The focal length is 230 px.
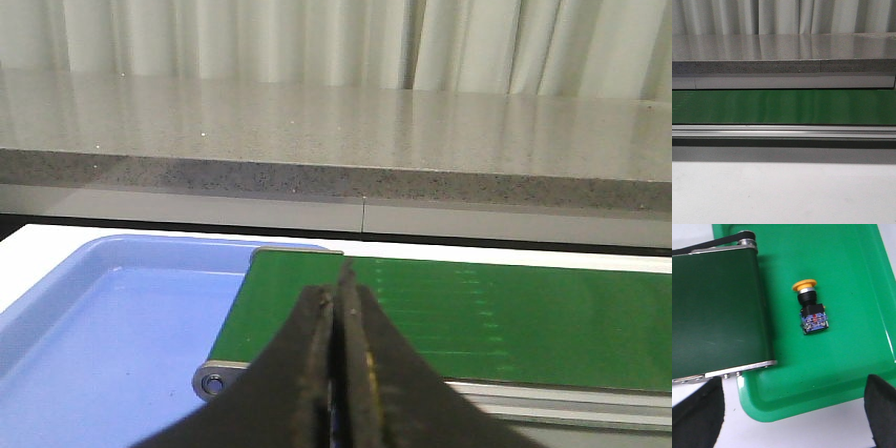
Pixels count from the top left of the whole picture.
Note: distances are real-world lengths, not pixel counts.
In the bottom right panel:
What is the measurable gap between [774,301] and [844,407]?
0.619ft

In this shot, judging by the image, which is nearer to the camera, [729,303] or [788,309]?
[729,303]

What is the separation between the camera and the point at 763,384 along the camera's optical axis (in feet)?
1.080

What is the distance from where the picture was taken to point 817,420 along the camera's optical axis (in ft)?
1.062

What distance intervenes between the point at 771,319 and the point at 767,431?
0.518ft

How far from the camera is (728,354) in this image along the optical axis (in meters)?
0.267

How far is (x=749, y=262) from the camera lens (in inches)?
11.62

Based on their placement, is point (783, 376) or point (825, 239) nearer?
point (783, 376)

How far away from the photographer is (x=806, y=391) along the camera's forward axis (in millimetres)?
332

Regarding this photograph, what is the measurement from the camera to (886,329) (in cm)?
36.4

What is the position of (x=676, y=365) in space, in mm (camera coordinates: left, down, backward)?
(117, 32, -260)

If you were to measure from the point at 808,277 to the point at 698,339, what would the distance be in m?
0.203

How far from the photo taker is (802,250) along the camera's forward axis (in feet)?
1.268

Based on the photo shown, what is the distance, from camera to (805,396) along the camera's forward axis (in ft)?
1.039

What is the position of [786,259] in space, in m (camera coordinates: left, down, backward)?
(-0.004, -0.127, -0.379)

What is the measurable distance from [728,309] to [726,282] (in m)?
0.034

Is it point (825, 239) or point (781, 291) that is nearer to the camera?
point (781, 291)
